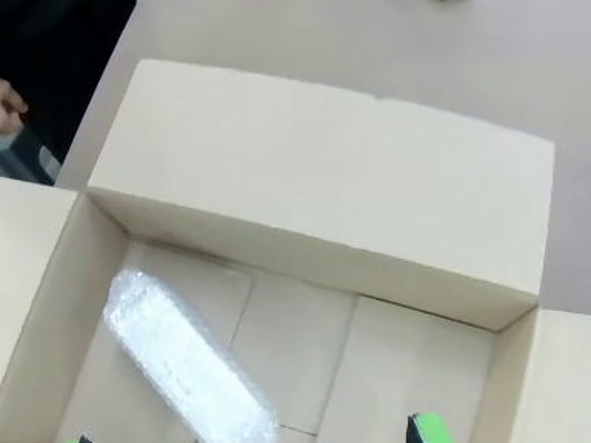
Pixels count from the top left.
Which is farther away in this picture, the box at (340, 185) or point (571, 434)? the box at (340, 185)
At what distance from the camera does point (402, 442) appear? about 0.419 m
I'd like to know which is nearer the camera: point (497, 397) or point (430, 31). point (497, 397)
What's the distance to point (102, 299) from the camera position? about 0.470 m
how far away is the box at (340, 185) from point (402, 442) about 0.209 m
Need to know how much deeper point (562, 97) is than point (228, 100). about 0.113 m
